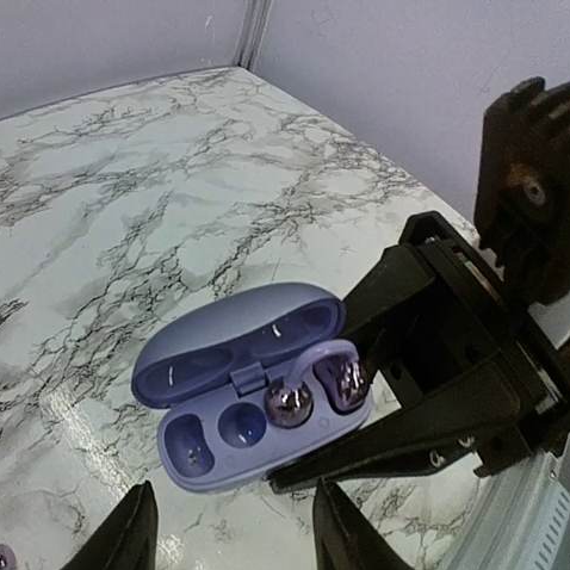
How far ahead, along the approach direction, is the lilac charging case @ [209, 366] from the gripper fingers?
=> about 27 millimeters
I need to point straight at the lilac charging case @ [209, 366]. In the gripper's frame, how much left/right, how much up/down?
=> left: 7 millimeters, then up: 25 millimeters
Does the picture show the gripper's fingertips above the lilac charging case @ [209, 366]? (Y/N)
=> N
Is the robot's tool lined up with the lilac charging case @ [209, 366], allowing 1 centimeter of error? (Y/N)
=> N
